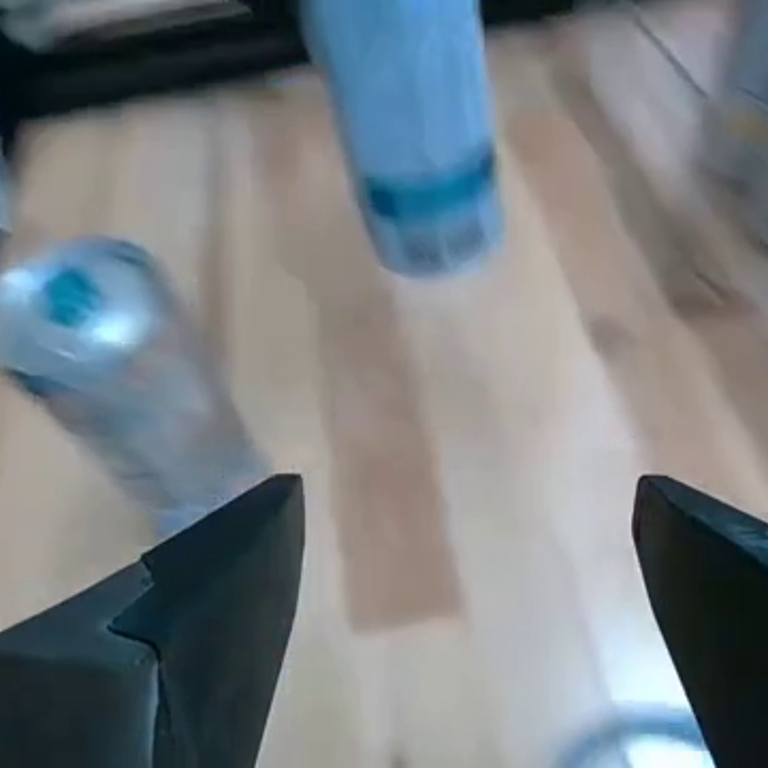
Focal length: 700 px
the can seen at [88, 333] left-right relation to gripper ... Left.
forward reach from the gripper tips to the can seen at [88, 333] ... 0.088 m.
